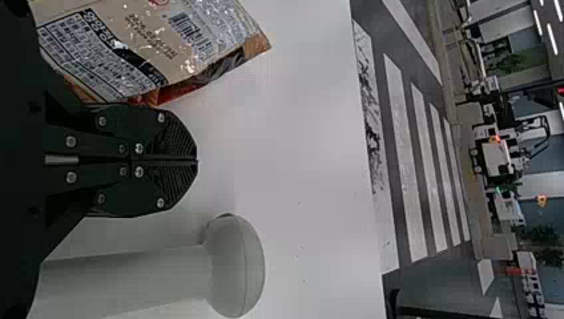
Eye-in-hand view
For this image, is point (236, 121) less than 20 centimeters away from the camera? No.
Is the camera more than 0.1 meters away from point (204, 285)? Yes.
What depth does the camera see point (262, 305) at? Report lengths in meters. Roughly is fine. About 0.28 meters.
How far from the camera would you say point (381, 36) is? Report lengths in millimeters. About 3280 millimeters.
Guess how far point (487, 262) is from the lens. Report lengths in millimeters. About 6349 millimeters.
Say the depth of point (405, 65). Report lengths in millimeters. About 3842 millimeters.
